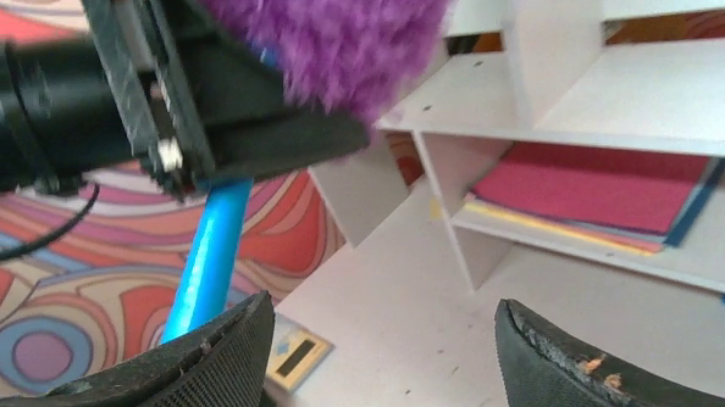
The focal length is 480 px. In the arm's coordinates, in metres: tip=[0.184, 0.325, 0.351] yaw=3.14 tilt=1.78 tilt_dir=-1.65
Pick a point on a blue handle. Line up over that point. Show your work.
Blue handle: at (201, 294)
Going straight down, the gripper lands: below the image
Offset right in the image ~ -0.090 m
Offset up in the image ~ 0.048 m
Image right, in the arm's axes = (cos(yaw), sin(yaw)) = (cos(3.14), sin(3.14)) = (-1.000, 0.002)
Image up, in the arm's axes = (-sin(yaw), cos(yaw)) = (-0.002, -1.000)
Move = offset right * image right + offset up * image up = -0.090 * (-1.000, 0.002) + 0.048 * (-0.002, -1.000) = (0.090, -0.048) m
New position = tip + move = (0.184, 0.325) + (0.090, -0.048) = (0.274, 0.277) m
Length of the move = sqrt(0.090**2 + (-0.048)**2) = 0.102 m
Lined up before moving (within 0.02 m)? 0.102 >= 0.02, so no
